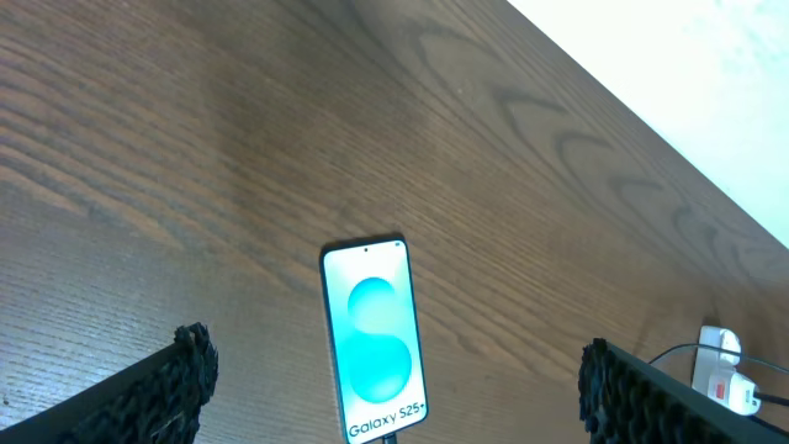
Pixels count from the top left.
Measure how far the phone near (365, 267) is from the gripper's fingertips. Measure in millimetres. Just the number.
229
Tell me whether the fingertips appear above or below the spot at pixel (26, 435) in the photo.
above
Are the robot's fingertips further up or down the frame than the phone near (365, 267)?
down
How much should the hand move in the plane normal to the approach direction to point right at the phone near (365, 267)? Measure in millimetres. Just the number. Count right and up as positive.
-26, -102
